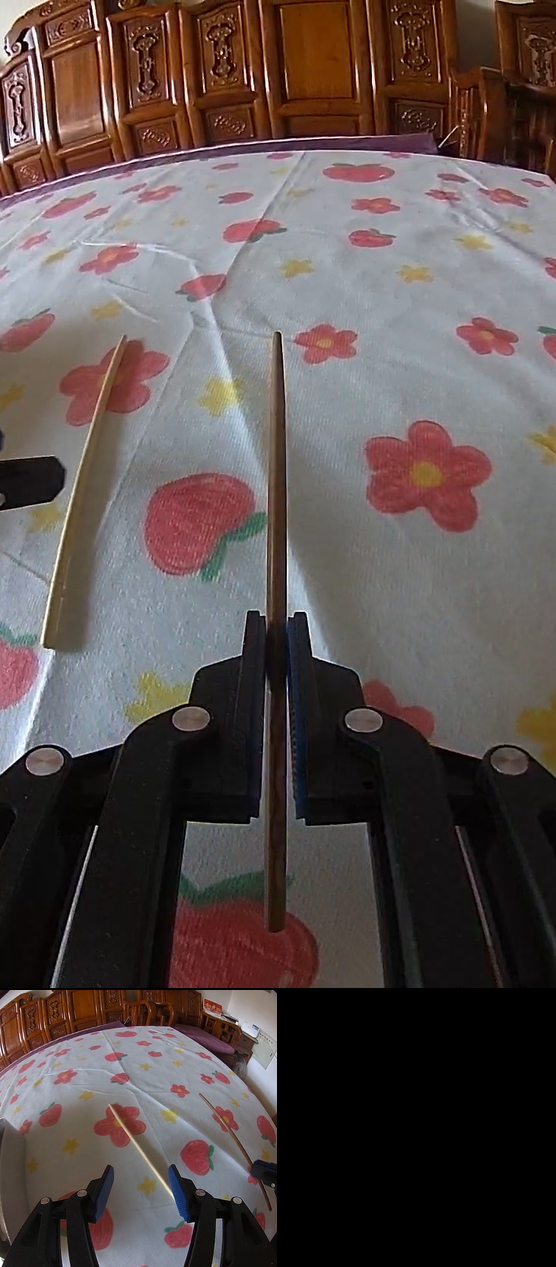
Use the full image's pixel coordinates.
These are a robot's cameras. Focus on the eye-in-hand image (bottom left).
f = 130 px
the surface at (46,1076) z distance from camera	25 centimetres.
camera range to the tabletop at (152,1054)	29 centimetres.
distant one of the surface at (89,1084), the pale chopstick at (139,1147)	The surface at (89,1084).
